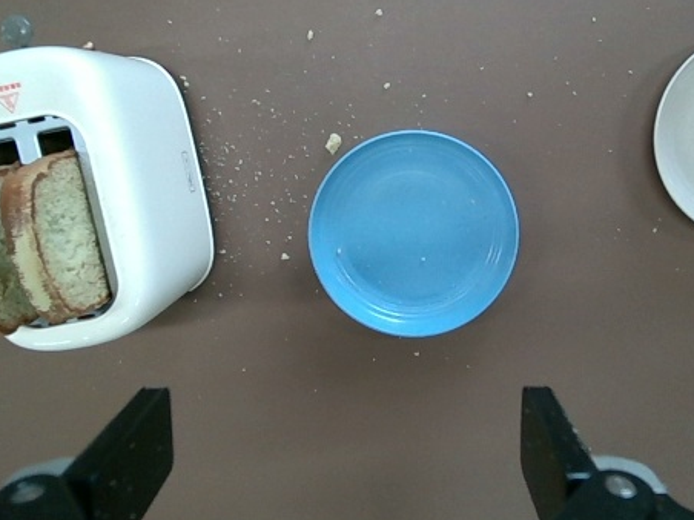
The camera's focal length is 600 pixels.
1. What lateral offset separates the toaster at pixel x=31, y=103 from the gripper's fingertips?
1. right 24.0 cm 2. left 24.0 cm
2. left 24.0 cm
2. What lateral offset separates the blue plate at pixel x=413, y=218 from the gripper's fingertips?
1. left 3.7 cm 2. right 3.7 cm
2. right 3.7 cm
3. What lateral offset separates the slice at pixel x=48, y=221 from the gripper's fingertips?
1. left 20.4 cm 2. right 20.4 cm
1. left 20.4 cm
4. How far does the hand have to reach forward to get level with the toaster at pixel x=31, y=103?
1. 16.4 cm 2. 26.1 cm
2. 26.1 cm
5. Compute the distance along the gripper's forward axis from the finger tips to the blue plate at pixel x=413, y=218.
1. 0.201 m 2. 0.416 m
2. 0.416 m
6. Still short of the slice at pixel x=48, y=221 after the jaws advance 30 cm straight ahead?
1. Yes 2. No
2. No
